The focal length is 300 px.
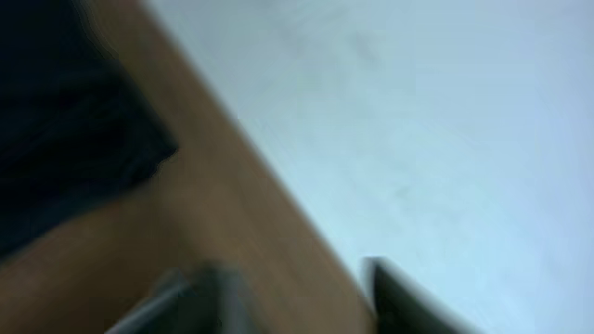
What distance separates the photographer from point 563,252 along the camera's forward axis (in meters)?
0.278

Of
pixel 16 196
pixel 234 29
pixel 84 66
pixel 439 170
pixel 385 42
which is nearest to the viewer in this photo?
pixel 16 196

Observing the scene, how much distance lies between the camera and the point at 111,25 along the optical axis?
0.330 meters

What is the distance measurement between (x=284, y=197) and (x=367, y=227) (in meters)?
0.109

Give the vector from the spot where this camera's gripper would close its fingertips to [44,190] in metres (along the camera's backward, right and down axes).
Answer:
(-0.095, -0.161, -0.019)

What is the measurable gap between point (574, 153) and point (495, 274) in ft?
0.464

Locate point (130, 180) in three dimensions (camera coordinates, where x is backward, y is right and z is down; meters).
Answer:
(-0.243, -0.135, 0.010)

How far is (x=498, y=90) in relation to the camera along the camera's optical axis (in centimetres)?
25.3

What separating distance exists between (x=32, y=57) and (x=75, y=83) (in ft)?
0.087

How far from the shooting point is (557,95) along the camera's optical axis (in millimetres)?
238

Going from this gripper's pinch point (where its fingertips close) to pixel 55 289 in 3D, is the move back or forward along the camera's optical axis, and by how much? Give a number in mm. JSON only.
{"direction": "forward", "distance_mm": 91}

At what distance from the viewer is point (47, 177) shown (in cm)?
19.1

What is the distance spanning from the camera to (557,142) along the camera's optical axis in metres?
0.249

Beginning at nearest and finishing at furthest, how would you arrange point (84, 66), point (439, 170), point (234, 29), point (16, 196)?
point (16, 196) → point (84, 66) → point (439, 170) → point (234, 29)

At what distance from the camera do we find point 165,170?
286 millimetres

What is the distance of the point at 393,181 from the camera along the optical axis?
1.051 ft

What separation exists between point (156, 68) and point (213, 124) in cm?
9.0

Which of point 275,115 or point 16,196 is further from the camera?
point 275,115

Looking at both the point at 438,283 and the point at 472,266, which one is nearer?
the point at 472,266

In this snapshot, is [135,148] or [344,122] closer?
[135,148]

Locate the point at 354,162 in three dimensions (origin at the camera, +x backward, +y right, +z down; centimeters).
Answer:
(-33.0, 6.2, -0.5)

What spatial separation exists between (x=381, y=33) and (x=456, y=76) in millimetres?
76

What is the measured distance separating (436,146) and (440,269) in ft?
0.476

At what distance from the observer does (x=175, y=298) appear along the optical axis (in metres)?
0.068

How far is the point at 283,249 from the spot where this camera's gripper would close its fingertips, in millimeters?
256

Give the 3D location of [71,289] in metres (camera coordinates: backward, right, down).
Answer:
(-0.192, -0.146, 0.078)

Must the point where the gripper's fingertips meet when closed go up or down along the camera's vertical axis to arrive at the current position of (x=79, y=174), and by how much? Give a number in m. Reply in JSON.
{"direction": "up", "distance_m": 0.029}
